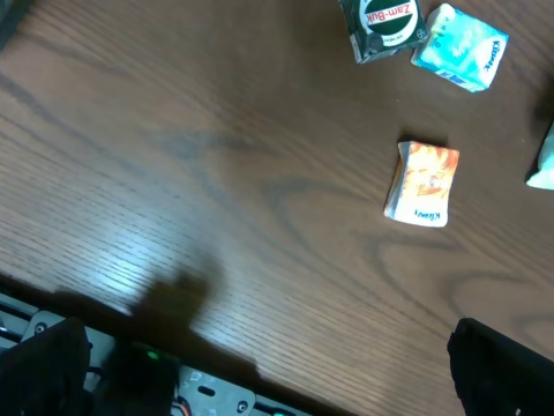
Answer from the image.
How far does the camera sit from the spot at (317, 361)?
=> 14.5 inches.
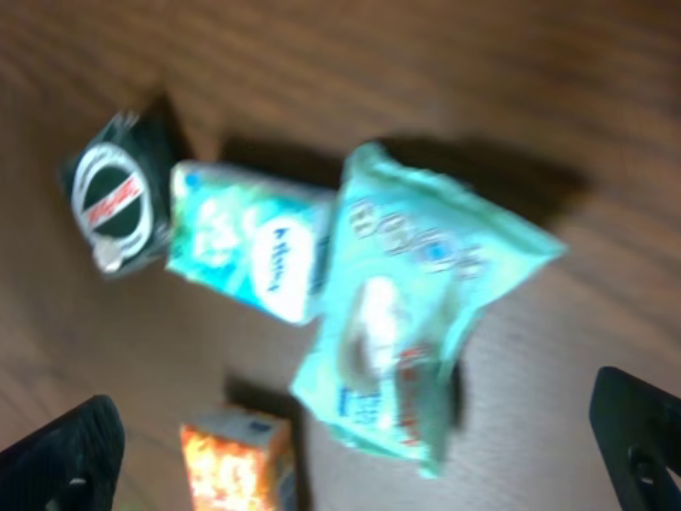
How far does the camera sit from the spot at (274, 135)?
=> 7.9 inches.
